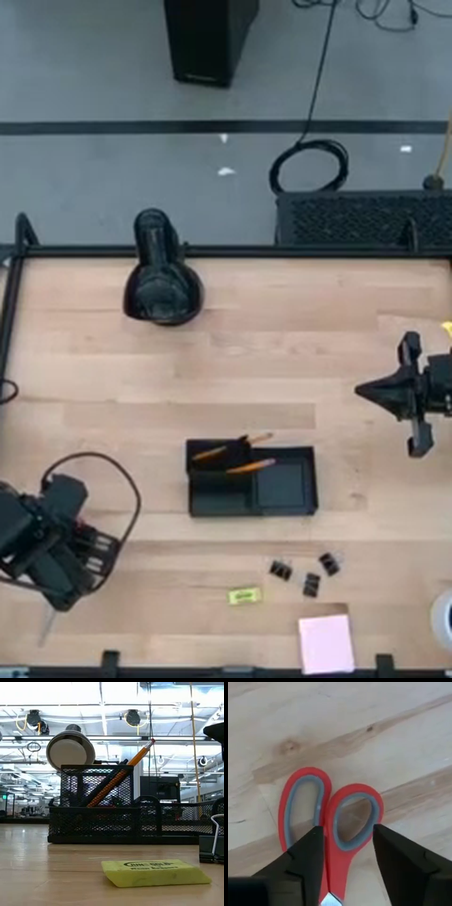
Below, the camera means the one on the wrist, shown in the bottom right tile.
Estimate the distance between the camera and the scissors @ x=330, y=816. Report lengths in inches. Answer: 5.4 inches
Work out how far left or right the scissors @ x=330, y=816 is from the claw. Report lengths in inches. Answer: 0.4 inches to the left
